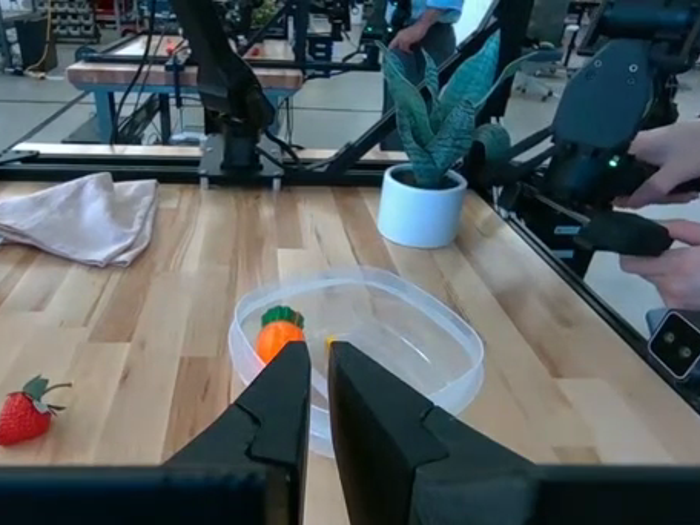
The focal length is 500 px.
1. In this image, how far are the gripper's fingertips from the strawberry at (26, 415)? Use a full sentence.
The distance from the fingertips to the strawberry at (26, 415) is 11.4 inches.
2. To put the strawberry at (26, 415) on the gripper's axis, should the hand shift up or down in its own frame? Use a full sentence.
In the tool frame, pointing straight at the strawberry at (26, 415) requires the gripper to move down.
